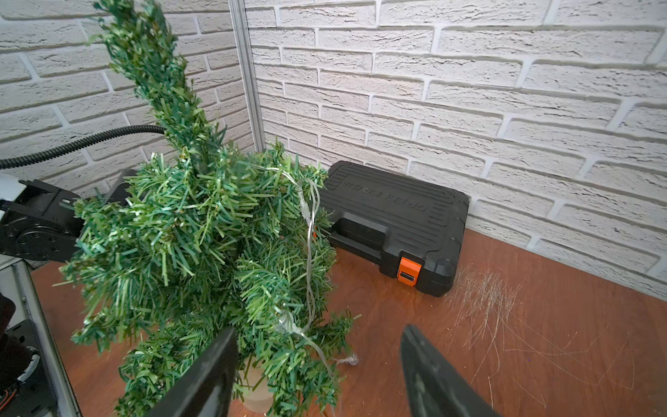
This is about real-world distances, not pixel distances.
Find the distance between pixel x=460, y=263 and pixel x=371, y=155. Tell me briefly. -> They're about 0.350 metres apart.
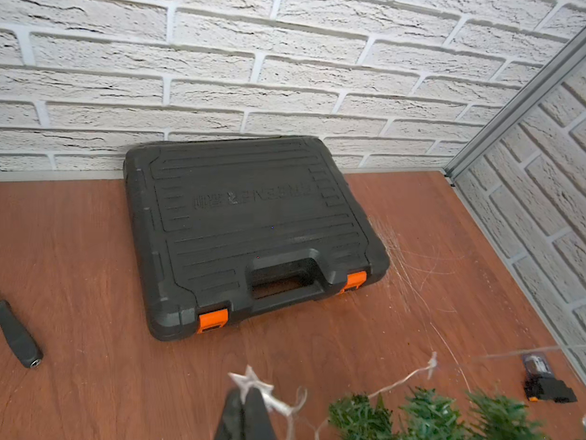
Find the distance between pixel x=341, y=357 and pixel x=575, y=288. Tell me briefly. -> They're about 0.523 metres apart.
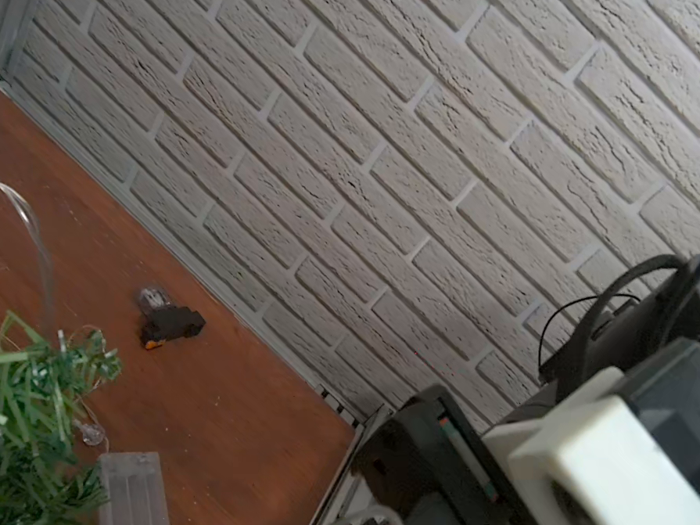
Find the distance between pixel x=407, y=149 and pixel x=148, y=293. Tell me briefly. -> They're about 0.344 metres apart.
